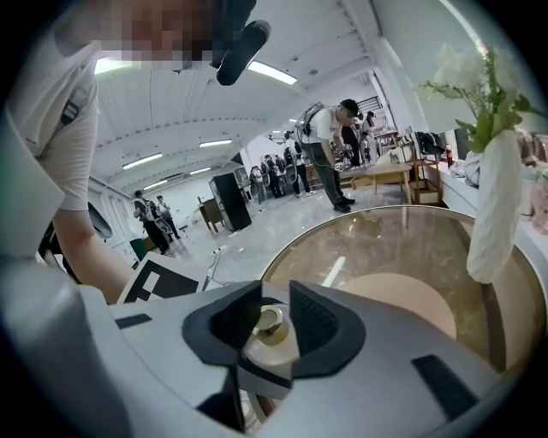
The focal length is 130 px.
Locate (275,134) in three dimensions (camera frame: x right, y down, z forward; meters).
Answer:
(-0.065, -3.374, 4.824)

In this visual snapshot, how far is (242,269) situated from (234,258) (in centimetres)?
29.7

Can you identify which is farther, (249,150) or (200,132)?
(249,150)

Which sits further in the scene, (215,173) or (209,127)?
(215,173)

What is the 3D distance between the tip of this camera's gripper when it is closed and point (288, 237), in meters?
1.44

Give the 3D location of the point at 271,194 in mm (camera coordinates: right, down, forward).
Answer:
(-190, -832, 4875)

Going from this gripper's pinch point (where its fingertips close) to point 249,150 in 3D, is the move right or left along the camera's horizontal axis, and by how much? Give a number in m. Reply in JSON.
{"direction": "left", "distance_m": 1.047}

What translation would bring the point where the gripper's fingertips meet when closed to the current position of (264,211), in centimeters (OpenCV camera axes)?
(-31.5, -17.2, 315.4)

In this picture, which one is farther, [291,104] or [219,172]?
[219,172]

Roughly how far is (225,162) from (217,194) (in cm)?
339.8

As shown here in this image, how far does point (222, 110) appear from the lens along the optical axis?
2.75 m

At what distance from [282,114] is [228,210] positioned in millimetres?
3668

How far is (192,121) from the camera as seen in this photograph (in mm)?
2625

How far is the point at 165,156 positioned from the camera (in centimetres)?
363.9

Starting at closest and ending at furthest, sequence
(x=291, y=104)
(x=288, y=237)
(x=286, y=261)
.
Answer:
1. (x=286, y=261)
2. (x=288, y=237)
3. (x=291, y=104)

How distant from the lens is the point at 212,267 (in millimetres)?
1389

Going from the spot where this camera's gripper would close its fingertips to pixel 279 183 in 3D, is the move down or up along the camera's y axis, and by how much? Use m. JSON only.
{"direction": "up", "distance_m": 1.267}

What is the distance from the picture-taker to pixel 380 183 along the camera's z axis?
1085 mm

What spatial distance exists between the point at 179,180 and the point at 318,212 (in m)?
5.58

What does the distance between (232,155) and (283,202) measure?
317.9 cm

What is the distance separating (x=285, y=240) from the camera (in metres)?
1.46

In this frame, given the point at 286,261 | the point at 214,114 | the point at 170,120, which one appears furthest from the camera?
the point at 214,114

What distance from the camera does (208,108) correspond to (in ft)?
7.91

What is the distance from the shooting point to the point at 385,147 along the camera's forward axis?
97.78 inches

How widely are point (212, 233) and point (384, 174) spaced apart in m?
3.26

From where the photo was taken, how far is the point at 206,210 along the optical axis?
2.76m

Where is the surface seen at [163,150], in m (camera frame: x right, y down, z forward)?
(-3.750, -2.178, 3.215)
